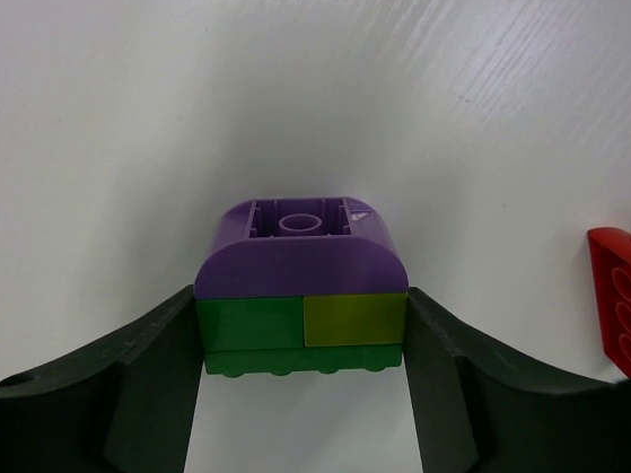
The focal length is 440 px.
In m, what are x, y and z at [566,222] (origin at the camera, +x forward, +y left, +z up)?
(0.160, -0.093, 0.005)

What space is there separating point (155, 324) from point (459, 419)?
0.235 ft

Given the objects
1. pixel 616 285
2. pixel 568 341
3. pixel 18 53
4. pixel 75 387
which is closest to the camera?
pixel 75 387

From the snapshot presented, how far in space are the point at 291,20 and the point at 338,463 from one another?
0.623 ft

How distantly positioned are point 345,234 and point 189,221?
0.057 m

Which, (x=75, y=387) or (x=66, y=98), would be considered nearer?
(x=75, y=387)

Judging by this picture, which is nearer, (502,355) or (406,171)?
(502,355)

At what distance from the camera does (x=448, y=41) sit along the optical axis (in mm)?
133

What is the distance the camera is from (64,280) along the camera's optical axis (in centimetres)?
16.2

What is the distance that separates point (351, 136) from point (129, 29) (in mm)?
73

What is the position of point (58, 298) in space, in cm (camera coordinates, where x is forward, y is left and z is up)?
(16.5, 9.5, -2.3)

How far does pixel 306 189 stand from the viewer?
0.151 meters

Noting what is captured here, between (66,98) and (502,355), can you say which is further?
(66,98)

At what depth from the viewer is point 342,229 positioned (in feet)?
0.461

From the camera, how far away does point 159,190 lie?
0.149 meters

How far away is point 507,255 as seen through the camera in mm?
165

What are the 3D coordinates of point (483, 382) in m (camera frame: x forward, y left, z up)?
(0.069, -0.027, -0.023)

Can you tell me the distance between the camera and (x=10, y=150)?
141mm

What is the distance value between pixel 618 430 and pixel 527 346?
0.161m

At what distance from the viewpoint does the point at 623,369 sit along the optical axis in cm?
17.5

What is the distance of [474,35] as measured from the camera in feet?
0.434

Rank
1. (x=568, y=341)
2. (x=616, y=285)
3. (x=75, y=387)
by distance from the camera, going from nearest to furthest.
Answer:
1. (x=75, y=387)
2. (x=616, y=285)
3. (x=568, y=341)

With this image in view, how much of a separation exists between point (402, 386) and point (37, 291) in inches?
5.88
